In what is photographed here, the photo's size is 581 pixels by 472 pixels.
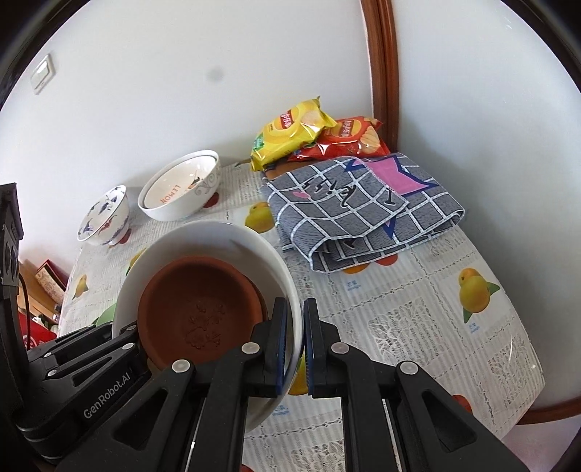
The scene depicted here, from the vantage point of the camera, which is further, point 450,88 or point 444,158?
point 444,158

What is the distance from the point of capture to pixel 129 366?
7.4 cm

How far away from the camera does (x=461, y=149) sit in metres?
0.33

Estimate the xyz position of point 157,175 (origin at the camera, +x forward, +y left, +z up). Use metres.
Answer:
(0.437, 0.327, 0.169)

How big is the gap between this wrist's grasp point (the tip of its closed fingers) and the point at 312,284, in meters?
0.15

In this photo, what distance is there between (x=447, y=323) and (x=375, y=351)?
0.323 feet

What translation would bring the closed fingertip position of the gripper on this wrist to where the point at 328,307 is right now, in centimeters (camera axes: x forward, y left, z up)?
(12.8, -3.8, -3.5)

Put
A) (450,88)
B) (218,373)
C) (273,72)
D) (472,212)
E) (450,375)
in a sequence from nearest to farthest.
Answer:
(218,373) → (450,375) → (450,88) → (472,212) → (273,72)

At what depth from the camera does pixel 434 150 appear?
0.41 m

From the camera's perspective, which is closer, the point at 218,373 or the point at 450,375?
the point at 218,373

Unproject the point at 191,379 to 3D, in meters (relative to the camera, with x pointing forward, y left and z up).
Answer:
(0.060, 0.035, -0.044)

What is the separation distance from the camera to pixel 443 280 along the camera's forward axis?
0.24 meters

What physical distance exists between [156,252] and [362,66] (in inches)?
23.88

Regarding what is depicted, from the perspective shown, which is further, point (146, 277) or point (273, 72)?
point (273, 72)

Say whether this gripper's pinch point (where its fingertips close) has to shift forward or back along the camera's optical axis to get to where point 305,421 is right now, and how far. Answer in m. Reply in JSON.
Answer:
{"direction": "forward", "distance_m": 0.050}

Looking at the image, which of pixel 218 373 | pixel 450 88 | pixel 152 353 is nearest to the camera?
pixel 218 373

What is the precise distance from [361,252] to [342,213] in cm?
6.4

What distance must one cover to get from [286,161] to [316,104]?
0.14m

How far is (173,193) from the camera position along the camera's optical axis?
455 millimetres

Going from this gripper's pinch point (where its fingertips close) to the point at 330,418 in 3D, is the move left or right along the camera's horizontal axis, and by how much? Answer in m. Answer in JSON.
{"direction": "right", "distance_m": 0.034}

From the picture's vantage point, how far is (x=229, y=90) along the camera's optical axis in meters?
0.40

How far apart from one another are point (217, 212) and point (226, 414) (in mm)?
390

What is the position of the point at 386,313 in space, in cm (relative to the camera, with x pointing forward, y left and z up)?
(23.8, -10.6, -7.7)

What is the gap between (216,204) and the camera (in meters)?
0.42

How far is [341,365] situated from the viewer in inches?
2.77

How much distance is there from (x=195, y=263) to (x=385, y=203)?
0.897 feet

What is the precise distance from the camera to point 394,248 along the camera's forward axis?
278 millimetres
